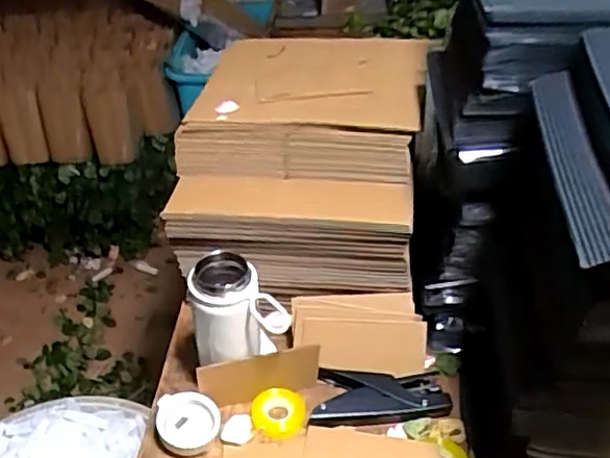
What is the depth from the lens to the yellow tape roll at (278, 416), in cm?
72.4
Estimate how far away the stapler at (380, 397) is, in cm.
71.9
